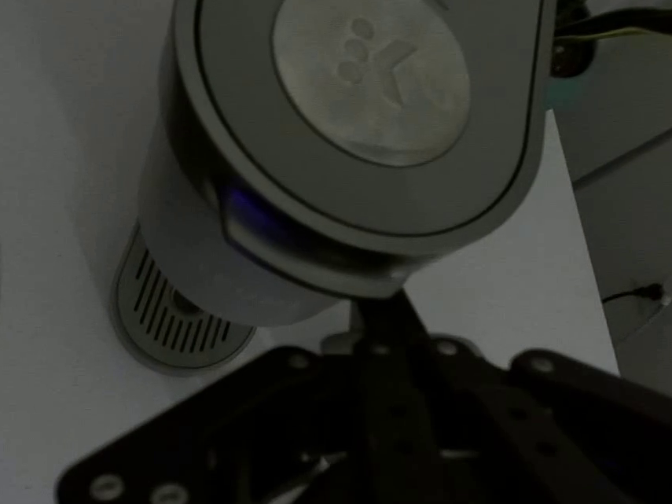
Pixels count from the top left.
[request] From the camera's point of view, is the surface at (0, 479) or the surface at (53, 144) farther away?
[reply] the surface at (53, 144)
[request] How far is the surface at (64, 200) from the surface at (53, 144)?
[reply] Somewhere around 4.7 centimeters.
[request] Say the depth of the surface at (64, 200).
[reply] 41.1 centimeters or so.
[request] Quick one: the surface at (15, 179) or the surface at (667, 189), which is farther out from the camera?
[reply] the surface at (667, 189)
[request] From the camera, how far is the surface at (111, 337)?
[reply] Looks like 39.7 centimeters.
